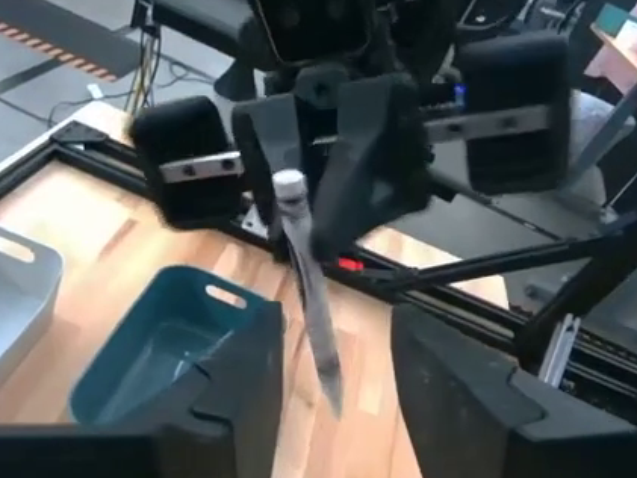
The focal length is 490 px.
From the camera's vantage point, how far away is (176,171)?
0.227 meters

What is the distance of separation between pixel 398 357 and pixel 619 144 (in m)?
4.055

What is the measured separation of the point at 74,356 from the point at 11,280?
4.14 inches

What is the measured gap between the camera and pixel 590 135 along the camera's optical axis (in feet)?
10.674

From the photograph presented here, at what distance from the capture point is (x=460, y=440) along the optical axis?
2.87 inches

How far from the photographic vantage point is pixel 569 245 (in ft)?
2.004

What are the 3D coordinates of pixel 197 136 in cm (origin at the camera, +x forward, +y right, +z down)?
(22.5, -5.6, -4.7)

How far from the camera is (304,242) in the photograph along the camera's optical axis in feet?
0.488

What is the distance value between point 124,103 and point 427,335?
8.402 feet

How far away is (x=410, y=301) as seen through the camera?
717 mm

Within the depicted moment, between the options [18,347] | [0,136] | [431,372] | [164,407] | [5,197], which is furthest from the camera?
[0,136]

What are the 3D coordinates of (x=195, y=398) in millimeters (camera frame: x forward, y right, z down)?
(63, -16, 21)

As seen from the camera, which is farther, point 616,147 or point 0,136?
point 616,147

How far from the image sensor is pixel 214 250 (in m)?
0.654

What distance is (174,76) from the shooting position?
8.992ft

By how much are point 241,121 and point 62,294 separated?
16.47 inches

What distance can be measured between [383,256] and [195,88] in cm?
227.9

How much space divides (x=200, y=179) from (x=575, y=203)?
147.89 inches

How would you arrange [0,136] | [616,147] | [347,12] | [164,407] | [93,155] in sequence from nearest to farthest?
[164,407], [347,12], [93,155], [0,136], [616,147]

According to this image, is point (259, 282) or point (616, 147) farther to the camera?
point (616, 147)

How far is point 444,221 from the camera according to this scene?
2682 mm

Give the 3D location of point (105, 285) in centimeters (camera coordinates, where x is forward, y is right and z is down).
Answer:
(55.0, -24.5, 5.3)

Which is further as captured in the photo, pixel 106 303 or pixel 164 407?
pixel 106 303
